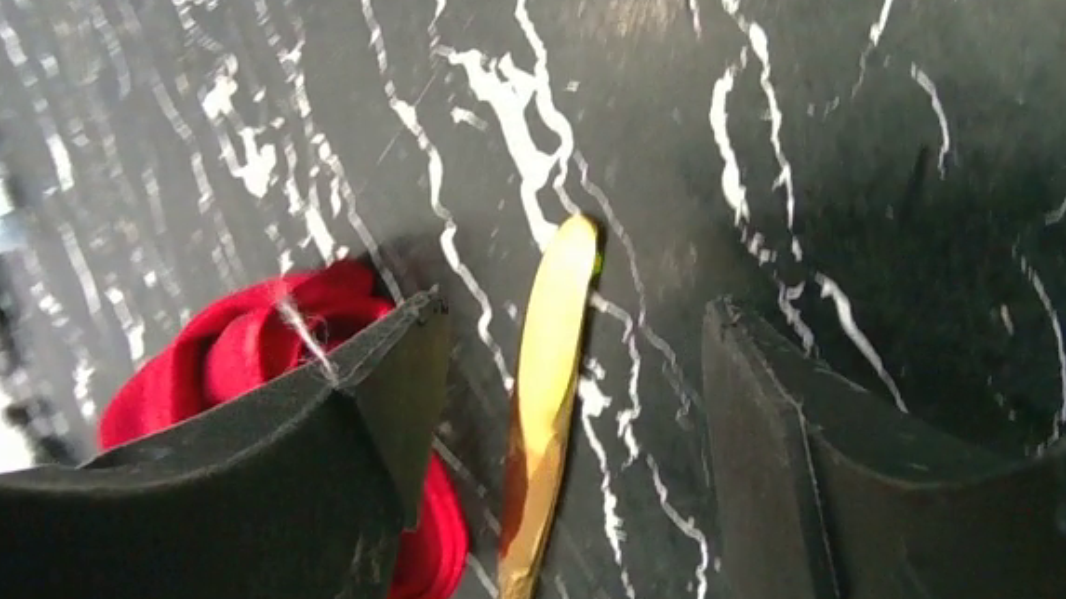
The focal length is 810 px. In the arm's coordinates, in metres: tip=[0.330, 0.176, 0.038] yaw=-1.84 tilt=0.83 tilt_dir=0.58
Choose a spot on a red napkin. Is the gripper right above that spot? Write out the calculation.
Red napkin: at (218, 358)
Spot straight below the gripper: (655, 266)
Error right in the picture ≈ -0.146 m
Error up in the picture ≈ -0.063 m
Picture right, in the arm's axes = (cos(yaw), sin(yaw)) = (cos(-1.84), sin(-1.84)) = (-0.266, -0.964)
Picture up, in the arm's axes = (-sin(yaw), cos(yaw)) = (0.964, -0.266)
Move = error right × picture right + error up × picture up = -0.146 × (-0.266, -0.964) + (-0.063) × (0.964, -0.266) = (-0.022, 0.158) m
New position = tip + move = (0.330, 0.176) + (-0.022, 0.158) = (0.308, 0.334) m
Length of the move = √((-0.022)² + 0.158²) = 0.160 m
Lined up (within 0.02 m)? 0.160 ≥ 0.02, so no
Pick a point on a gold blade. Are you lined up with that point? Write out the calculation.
Gold blade: at (568, 265)
Spot straight below the gripper: (655, 266)
Error right in the picture ≈ -0.024 m
Error up in the picture ≈ -0.007 m
Picture right, in the arm's axes = (cos(yaw), sin(yaw)) = (cos(-1.84), sin(-1.84)) = (-0.266, -0.964)
Picture up, in the arm's axes = (-sin(yaw), cos(yaw)) = (0.964, -0.266)
Move = error right × picture right + error up × picture up = -0.024 × (-0.266, -0.964) + (-0.007) × (0.964, -0.266) = (0.000, 0.025) m
New position = tip + move = (0.330, 0.176) + (0.000, 0.025) = (0.330, 0.201) m
Length of the move = √(0.000² + 0.025²) = 0.025 m
Lined up (within 0.02 m)? 0.025 ≥ 0.02, so no
